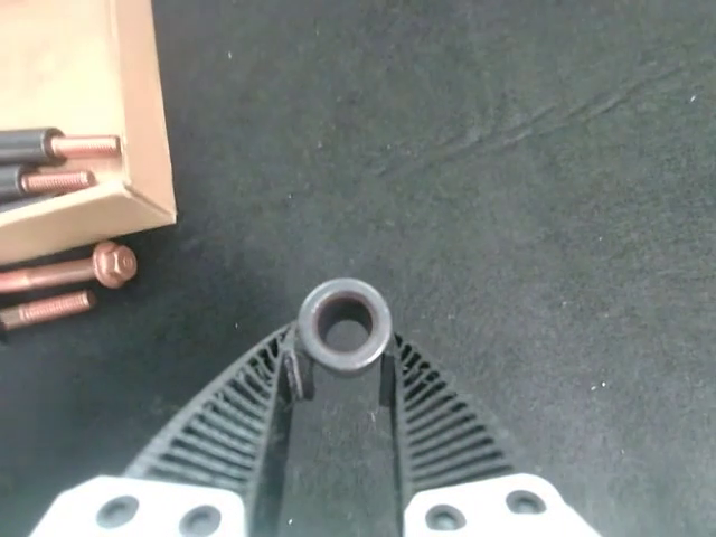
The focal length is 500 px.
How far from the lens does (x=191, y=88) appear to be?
0.820 ft

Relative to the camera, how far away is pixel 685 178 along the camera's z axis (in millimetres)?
209

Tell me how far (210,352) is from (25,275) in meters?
0.09

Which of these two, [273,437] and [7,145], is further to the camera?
[7,145]

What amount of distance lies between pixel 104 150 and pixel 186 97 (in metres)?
0.05

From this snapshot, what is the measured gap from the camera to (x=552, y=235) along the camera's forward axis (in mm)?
212

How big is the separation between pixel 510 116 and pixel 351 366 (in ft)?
0.52

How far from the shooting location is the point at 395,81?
236 millimetres

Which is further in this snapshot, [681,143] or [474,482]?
[681,143]

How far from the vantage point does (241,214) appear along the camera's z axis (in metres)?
0.23

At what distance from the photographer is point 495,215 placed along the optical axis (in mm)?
217

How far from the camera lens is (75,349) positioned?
23.0cm

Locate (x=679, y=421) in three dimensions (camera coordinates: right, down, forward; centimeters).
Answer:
(11.6, 5.7, 19.1)

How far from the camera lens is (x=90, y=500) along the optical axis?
7.4 centimetres

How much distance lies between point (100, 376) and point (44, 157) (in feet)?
0.34

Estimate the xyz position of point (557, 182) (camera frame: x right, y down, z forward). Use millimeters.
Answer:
(79, -37, 216)

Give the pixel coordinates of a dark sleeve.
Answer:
[345, 356]
